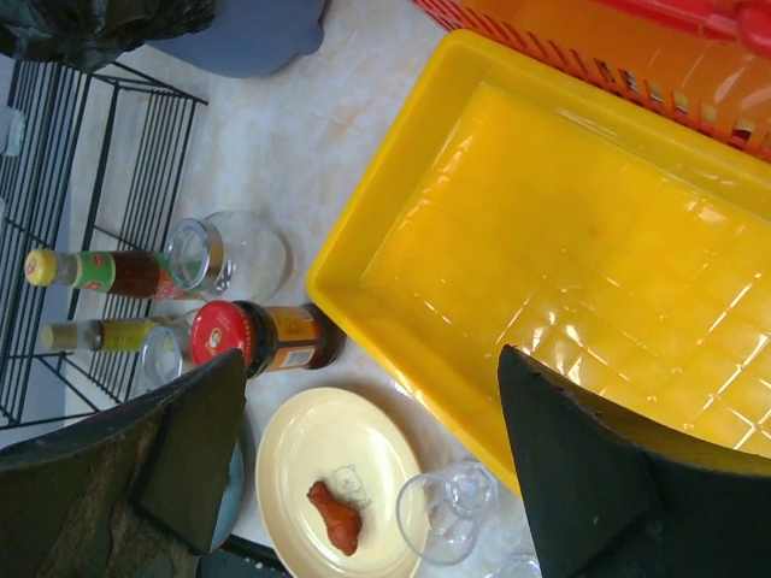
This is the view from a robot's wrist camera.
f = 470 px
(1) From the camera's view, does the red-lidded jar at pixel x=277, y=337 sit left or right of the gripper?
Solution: Left
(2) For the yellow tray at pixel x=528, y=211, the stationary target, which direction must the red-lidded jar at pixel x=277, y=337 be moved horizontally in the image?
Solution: Right
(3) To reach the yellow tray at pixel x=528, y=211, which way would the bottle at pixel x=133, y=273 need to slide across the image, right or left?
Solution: Right
